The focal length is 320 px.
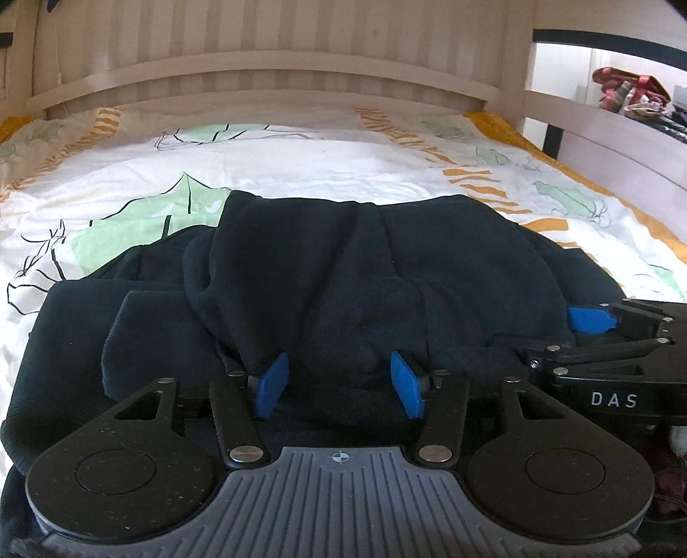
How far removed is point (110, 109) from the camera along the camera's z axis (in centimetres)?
67.7

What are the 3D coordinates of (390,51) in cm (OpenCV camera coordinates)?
(17.3, -79.9, 85.6)

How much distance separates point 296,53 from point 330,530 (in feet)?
3.552

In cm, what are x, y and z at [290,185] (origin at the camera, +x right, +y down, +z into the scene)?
(-6.0, -12.7, 38.3)

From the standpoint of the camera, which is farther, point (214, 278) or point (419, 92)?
point (419, 92)

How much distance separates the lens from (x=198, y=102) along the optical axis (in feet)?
2.627

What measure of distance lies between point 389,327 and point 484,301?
58mm

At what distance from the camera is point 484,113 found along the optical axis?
926 millimetres

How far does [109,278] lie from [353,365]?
0.189 meters

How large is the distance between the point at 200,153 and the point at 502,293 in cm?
41.7

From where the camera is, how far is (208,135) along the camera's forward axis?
1.851 ft

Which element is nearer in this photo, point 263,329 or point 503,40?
point 263,329

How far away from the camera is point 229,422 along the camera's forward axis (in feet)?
0.235

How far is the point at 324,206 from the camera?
21.4cm

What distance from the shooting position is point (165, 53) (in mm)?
704

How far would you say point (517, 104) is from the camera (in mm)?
898

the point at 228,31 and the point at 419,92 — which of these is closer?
the point at 228,31

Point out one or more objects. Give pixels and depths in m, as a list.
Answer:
- pale wooden headboard (279, 56): 0.789 m
- garment (344, 275): 0.171 m
- bedspread (301, 168): 0.430 m
